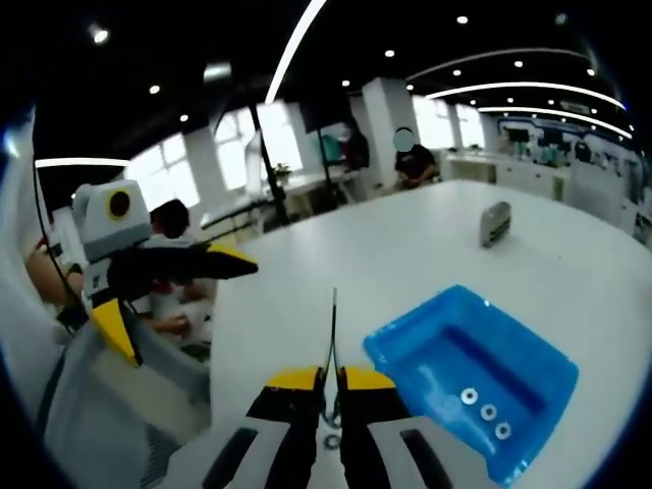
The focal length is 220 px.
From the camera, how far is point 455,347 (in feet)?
0.605

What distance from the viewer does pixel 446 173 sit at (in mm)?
2516

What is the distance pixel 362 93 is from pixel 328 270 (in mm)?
4810

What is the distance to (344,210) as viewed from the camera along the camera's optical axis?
0.758m

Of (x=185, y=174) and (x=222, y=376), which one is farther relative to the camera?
(x=185, y=174)

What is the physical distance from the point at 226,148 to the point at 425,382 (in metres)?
4.310

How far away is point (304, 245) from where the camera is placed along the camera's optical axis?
54.0 cm

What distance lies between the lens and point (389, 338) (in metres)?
0.178

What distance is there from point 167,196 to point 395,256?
175.50 inches

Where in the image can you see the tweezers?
(333, 326)

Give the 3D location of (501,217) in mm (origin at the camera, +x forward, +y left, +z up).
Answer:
(322, -344, 85)

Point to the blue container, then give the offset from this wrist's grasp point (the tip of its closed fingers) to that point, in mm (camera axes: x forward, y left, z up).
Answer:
[408,357], offset (67, -76, -36)

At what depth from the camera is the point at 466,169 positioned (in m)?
2.298

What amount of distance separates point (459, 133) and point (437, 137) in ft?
3.171

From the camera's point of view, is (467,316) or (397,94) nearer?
(467,316)

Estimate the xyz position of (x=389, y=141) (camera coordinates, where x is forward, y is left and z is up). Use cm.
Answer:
(329.7, -107.4, 210.8)

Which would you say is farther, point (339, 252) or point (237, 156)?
point (237, 156)

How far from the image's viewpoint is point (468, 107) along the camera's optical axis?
400.3 centimetres

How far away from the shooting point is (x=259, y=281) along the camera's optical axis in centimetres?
41.5
